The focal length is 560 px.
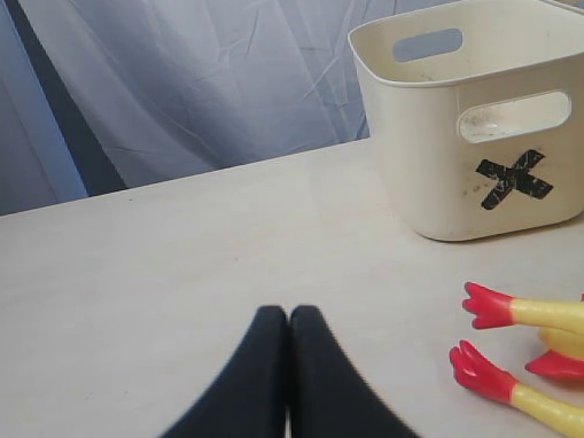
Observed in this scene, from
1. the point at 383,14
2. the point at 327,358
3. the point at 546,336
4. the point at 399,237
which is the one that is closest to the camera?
the point at 327,358

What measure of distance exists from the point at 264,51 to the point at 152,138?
0.26 meters

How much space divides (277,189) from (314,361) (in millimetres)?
534

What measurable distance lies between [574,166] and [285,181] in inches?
11.79

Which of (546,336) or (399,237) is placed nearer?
(546,336)

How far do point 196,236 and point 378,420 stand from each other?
504 mm

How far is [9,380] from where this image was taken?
1.431 feet

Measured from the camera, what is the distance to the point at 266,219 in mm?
570

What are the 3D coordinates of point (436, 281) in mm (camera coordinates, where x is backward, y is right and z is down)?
(-439, 111, 48)

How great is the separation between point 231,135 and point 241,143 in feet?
0.07

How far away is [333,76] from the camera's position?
2.634 feet

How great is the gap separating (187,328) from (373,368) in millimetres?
154

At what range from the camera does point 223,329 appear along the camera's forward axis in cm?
43.9

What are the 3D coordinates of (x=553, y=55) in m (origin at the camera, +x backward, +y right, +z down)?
(-0.504, 0.232, -0.146)

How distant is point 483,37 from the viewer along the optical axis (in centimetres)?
59.7

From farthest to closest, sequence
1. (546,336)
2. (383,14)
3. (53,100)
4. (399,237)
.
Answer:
(53,100) → (383,14) → (399,237) → (546,336)

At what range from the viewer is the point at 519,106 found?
604mm

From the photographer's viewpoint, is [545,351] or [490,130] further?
[490,130]

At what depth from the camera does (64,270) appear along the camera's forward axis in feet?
1.85

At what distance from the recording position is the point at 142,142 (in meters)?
0.93

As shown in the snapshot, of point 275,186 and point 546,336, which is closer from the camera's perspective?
point 546,336

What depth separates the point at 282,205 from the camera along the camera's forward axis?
1.935 feet

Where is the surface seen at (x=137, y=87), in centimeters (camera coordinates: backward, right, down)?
(-86.5, -24.0, -20.3)
